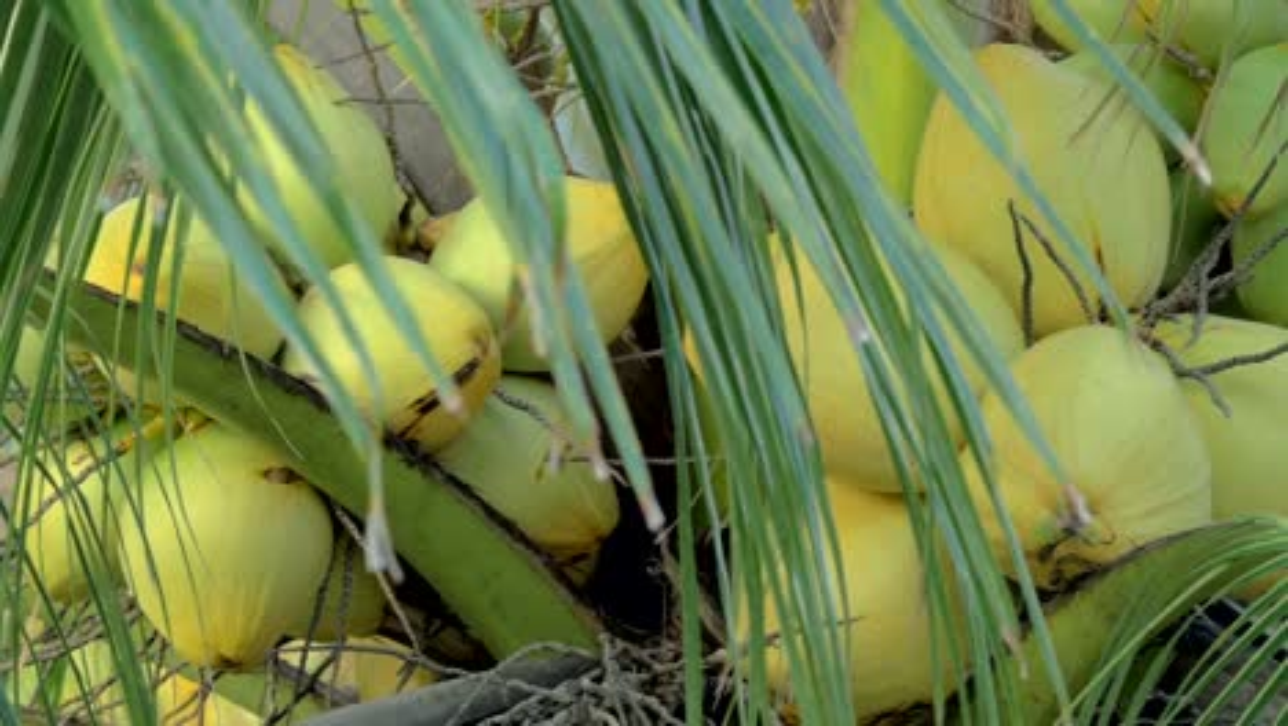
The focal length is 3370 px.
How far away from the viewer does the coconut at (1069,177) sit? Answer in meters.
Roughly 2.72 metres.

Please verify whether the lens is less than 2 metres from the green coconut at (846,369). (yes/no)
No.

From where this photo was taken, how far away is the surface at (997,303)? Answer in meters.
Roughly 2.66 metres.

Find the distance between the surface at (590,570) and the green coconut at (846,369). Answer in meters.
Roughly 0.39 metres.

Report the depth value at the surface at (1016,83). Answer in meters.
Roughly 2.75 metres.

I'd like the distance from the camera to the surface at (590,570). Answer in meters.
Roughly 2.83 metres.

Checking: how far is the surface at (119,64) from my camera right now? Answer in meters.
Roughly 1.46 metres.

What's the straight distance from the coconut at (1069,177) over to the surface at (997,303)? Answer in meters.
Roughly 0.14 metres.

